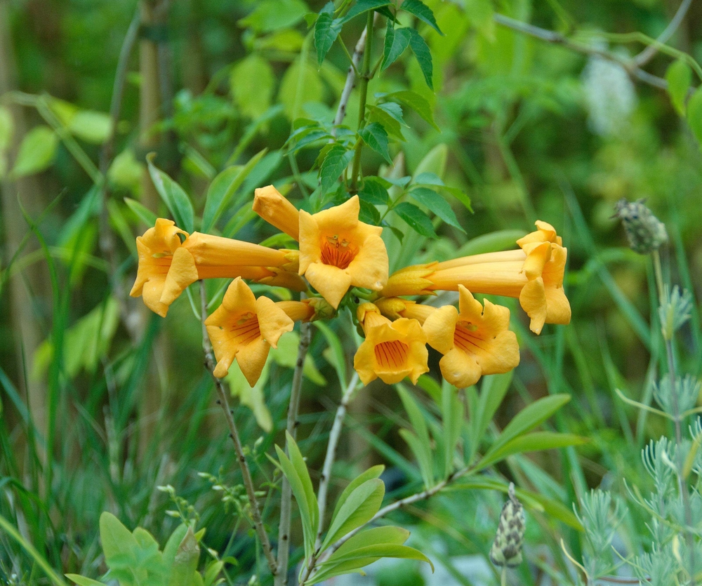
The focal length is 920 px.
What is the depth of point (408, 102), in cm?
38.9
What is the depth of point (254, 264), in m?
0.389
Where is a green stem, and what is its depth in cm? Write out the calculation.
Pixel: (363, 102)
Edges: (353, 191), (371, 10)
Apparent size = sqrt((371 - 353)^2 + (191 - 10)^2) = 182 px
Real size ≈ 7.8 cm
Distance from the camera = focal length * real size / apparent size = 920 * 7.8 / 182 = 39.4 cm
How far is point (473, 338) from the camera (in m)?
0.382
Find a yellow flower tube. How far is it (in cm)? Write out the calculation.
Pixel: (246, 330)
Edges: (248, 382), (250, 288)
Apparent size = sqrt((250 - 248)^2 + (382 - 288)^2) = 94 px
Real size ≈ 3.7 cm
Distance from the camera = focal length * real size / apparent size = 920 * 3.7 / 94 = 36.2 cm
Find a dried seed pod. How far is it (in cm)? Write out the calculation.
Pixel: (510, 533)
Edges: (505, 565), (513, 483)
Apparent size = sqrt((513 - 505)^2 + (565 - 483)^2) = 82 px
Real size ≈ 3.3 cm
Distance from the camera = focal length * real size / apparent size = 920 * 3.3 / 82 = 37.0 cm
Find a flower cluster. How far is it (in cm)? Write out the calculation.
Pixel: (363, 269)
Edges: (138, 269), (570, 315)
Apparent size = sqrt((570 - 138)^2 + (315 - 269)^2) = 434 px
Real size ≈ 17.4 cm
Distance from the camera = focal length * real size / apparent size = 920 * 17.4 / 434 = 36.9 cm
